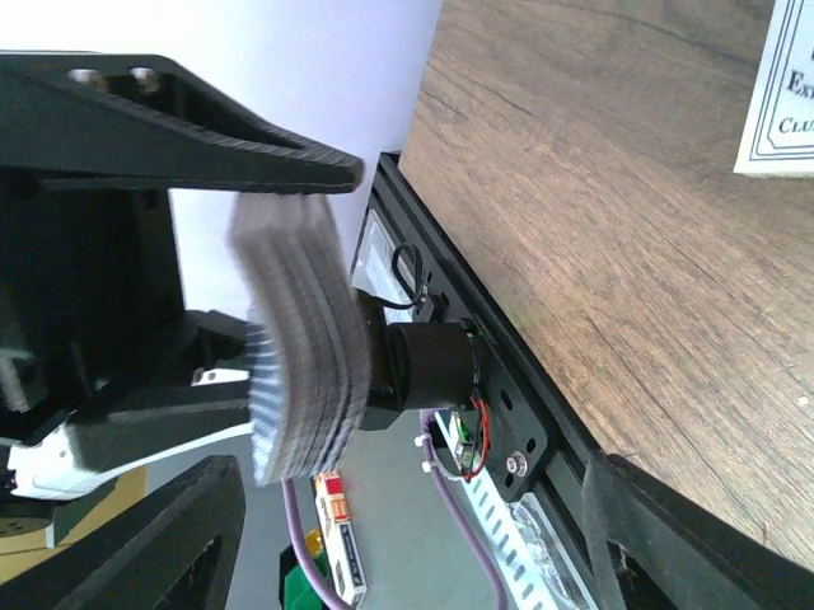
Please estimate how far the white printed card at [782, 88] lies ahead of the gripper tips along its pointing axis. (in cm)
11.3
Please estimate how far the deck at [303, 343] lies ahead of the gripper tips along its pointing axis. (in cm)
1.2
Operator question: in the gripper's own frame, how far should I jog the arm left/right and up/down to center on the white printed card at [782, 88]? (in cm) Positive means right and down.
12.6, -6.8
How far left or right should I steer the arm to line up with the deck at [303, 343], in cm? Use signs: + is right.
-2.1
